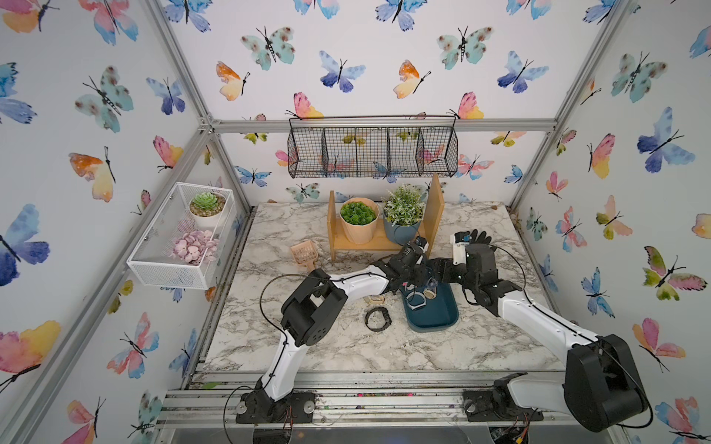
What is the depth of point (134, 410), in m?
0.680
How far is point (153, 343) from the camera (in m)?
0.744
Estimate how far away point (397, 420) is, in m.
0.742
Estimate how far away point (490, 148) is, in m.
1.041
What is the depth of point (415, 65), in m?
0.838
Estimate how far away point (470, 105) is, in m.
0.931
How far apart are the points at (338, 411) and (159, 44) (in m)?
1.097
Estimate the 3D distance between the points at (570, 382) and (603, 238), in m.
0.527
